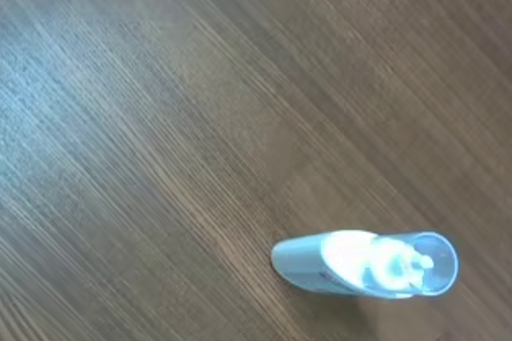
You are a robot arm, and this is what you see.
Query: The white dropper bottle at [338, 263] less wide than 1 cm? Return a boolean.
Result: False
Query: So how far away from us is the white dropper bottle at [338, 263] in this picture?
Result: About 11.2 in.
